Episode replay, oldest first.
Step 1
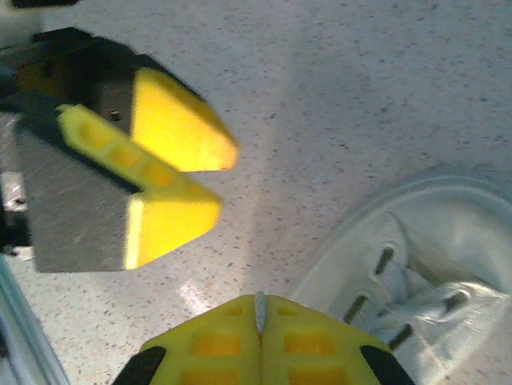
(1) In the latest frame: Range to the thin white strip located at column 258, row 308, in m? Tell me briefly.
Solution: 0.080 m or so.
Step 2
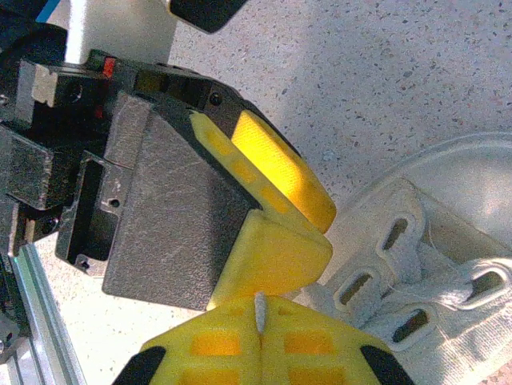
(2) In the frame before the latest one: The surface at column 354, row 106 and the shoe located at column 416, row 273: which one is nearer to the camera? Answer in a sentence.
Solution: I'd say the shoe located at column 416, row 273.
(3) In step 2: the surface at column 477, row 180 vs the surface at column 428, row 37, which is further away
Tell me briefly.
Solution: The surface at column 428, row 37, by depth.
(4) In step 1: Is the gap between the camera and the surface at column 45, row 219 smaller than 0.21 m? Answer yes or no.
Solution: yes
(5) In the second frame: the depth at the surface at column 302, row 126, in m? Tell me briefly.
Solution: Maybe 0.228 m.
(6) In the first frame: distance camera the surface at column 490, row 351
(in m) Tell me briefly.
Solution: 0.190 m.
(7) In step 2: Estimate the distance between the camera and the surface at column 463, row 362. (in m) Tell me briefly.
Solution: Somewhere near 0.117 m.
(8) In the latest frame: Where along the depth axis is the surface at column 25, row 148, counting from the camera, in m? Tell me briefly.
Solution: Roughly 0.084 m.
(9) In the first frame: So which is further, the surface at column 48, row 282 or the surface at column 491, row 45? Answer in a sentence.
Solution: That's the surface at column 48, row 282.
